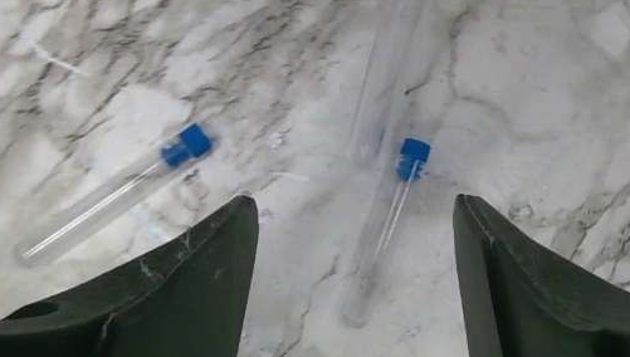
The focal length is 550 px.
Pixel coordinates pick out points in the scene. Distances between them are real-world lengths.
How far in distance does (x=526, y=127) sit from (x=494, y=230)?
15.7 centimetres

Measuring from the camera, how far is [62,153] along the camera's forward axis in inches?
9.33

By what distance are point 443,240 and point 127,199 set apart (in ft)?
0.45

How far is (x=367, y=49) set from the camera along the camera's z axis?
0.25 metres

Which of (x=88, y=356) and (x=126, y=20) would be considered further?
(x=126, y=20)

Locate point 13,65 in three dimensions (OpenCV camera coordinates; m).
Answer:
(-0.124, -0.047, 0.239)

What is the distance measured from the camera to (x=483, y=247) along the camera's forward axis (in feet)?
0.35

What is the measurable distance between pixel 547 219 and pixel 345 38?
12.8 cm

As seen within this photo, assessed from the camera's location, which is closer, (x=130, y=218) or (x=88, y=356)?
(x=88, y=356)

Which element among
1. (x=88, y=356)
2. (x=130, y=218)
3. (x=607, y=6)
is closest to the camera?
(x=88, y=356)

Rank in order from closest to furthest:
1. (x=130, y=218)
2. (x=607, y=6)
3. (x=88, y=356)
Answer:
(x=88, y=356)
(x=130, y=218)
(x=607, y=6)

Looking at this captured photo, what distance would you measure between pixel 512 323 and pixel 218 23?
0.20 meters

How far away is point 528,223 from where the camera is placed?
0.25m

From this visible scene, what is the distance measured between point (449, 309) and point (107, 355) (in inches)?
7.71

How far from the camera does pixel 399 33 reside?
251 mm

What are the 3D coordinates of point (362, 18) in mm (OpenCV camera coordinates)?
(23, -75, 250)

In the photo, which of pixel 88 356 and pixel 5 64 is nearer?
pixel 88 356

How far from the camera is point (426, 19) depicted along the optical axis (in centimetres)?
25.2

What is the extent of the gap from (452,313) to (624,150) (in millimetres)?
119

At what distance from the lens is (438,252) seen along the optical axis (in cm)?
24.4

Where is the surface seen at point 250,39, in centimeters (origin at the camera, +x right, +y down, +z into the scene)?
(-2.8, -6.2, 24.6)

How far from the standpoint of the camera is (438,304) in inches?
9.53

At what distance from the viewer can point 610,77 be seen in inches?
10.11
